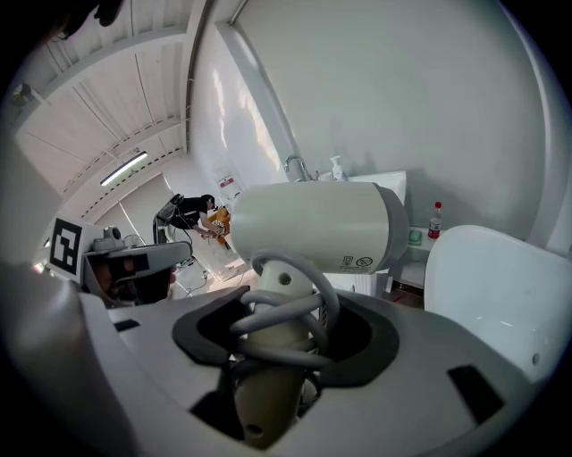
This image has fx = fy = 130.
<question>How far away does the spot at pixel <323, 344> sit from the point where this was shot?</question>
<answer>7.1 cm.</answer>
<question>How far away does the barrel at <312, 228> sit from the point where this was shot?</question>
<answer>9.5 cm.</answer>
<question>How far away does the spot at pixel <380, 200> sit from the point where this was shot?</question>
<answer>9.4 cm.</answer>
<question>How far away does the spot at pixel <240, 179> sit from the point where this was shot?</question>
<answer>174.5 cm.</answer>
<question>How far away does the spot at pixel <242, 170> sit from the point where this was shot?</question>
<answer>152.9 cm.</answer>
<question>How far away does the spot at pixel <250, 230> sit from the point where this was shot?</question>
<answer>10.2 cm.</answer>
